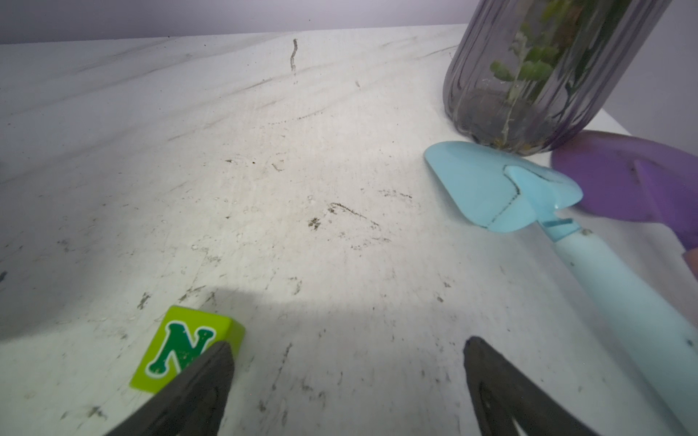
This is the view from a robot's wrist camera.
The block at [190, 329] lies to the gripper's left.
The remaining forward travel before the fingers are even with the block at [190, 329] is 0.007 m.
